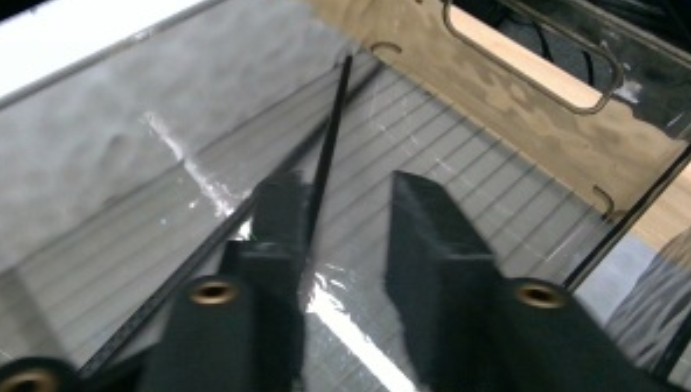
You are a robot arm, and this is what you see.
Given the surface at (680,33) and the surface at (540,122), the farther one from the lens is the surface at (680,33).
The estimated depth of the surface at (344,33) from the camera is 0.263 m.
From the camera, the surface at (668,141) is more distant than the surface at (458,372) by 0.123 m.
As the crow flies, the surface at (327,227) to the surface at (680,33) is 1.328 m.
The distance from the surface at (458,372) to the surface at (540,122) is 0.190 m.
